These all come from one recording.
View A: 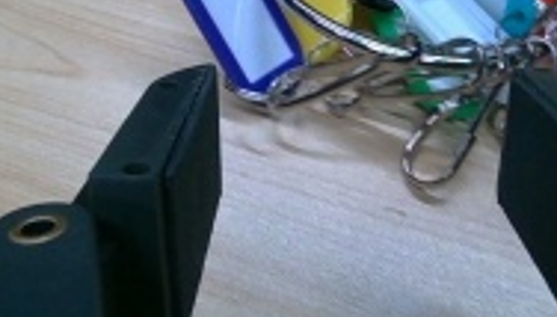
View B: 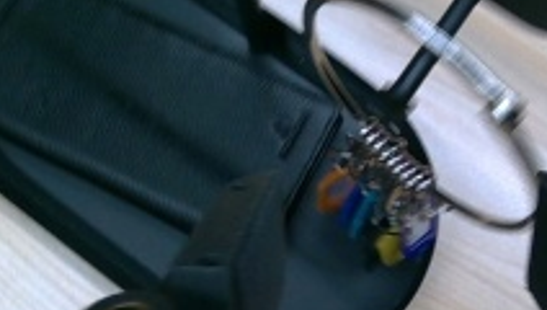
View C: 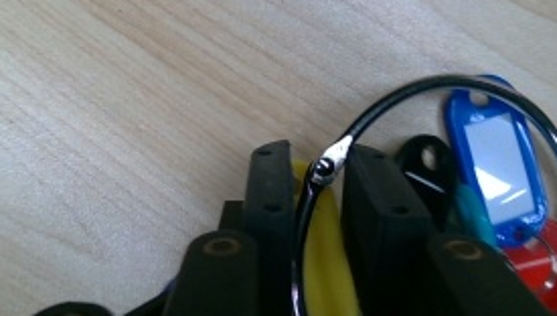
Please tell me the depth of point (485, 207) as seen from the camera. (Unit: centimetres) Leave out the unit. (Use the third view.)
9.6

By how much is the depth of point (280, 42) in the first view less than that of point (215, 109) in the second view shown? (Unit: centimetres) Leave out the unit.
15.7

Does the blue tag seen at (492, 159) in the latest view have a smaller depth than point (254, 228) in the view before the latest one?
no

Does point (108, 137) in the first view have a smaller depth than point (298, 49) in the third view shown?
no

